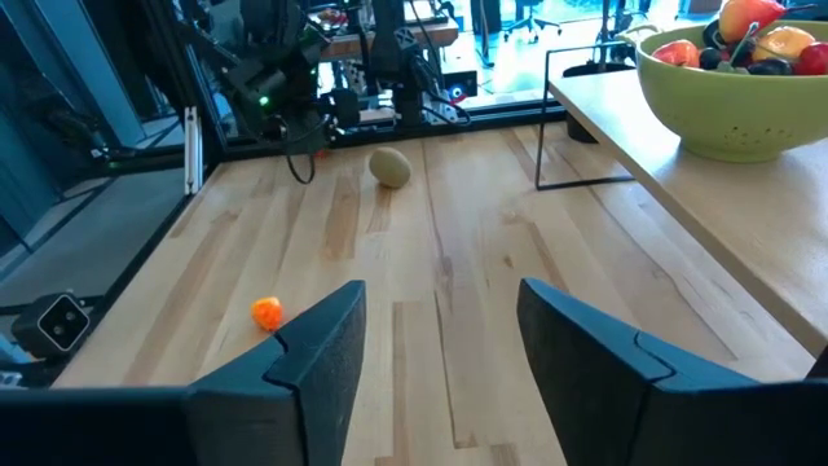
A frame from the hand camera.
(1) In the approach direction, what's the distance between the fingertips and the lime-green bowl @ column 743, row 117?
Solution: It's 0.159 metres.
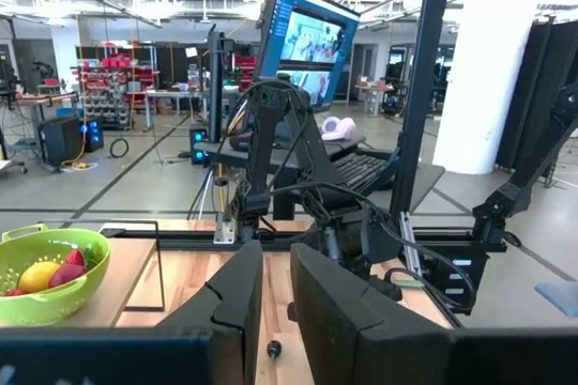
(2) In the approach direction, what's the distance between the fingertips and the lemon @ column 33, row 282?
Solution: It's 0.233 metres.
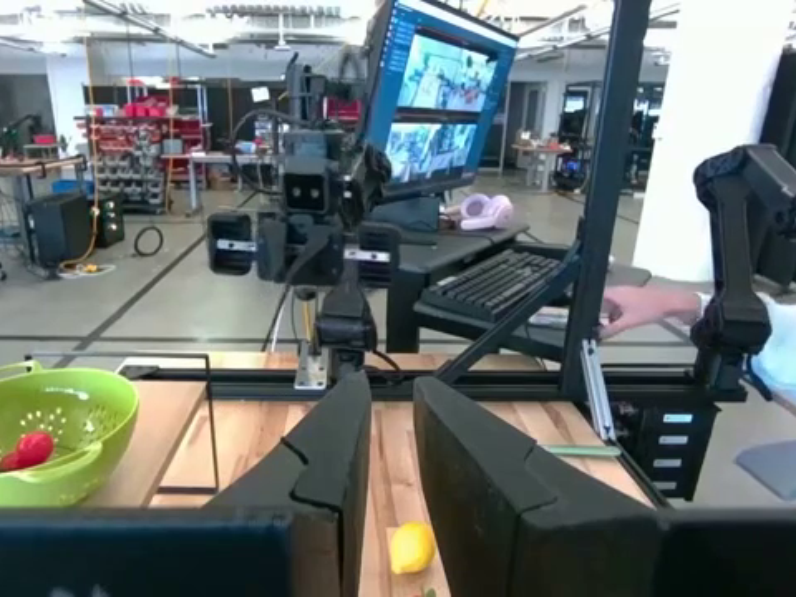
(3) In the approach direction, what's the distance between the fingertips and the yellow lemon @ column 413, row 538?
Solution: It's 0.265 metres.
